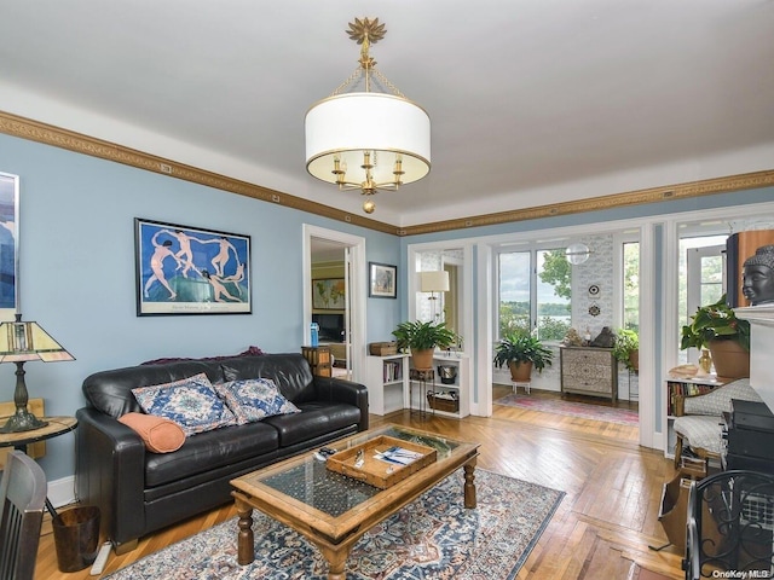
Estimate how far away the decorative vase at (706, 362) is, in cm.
353.5
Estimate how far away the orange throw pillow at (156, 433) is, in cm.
233.4
